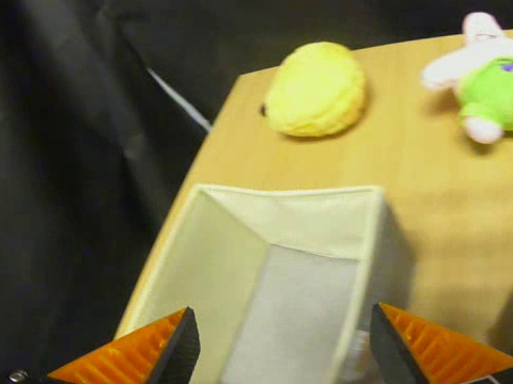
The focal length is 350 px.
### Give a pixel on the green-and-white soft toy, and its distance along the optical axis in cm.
x=511, y=90, 30.2 cm

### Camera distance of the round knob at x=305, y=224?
No round knob visible.

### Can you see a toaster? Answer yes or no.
No.

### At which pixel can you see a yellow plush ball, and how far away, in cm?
x=316, y=89, 46.2 cm

